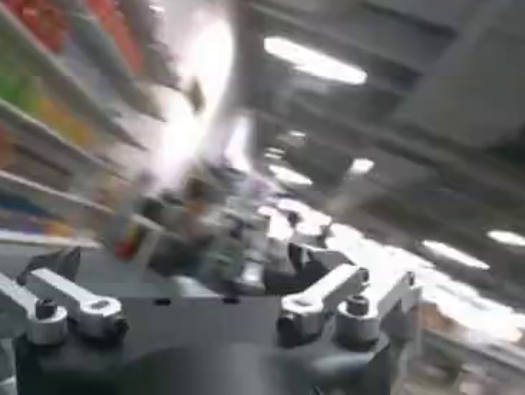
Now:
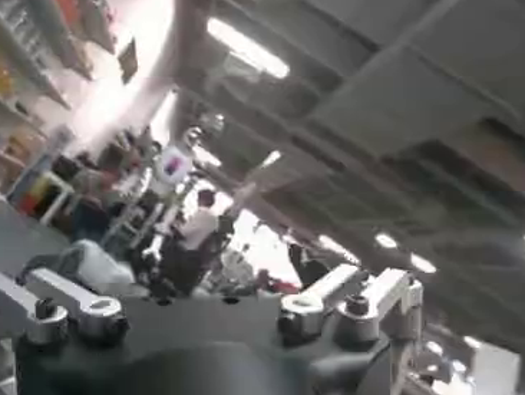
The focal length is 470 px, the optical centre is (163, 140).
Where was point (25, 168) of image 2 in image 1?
[113, 214]
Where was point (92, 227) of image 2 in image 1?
[185, 263]
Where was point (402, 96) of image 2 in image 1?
[492, 80]
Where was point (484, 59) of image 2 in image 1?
out of view
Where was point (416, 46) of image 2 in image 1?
[497, 25]
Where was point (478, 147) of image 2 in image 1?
out of view
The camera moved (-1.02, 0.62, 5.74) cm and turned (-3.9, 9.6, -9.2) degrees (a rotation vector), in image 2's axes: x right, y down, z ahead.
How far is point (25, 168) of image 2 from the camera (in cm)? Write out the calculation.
Match in image 1: (113, 214)
Lens distortion: small
Corrected for the turn = (113, 214) rotated by (3.9, -9.6, 9.2) degrees = (23, 168)
Shift in x = 23 − 25 = -2 px, too small to triangulate
Depth ≈ 408.5 cm
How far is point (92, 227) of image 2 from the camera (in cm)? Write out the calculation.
Match in image 1: (185, 263)
Lens distortion: small
Corrected for the turn = (185, 263) rotated by (3.9, -9.6, 9.2) degrees = (89, 226)
Shift in x = 89 − 92 = -3 px, too small to triangulate
Depth ≈ 521.7 cm
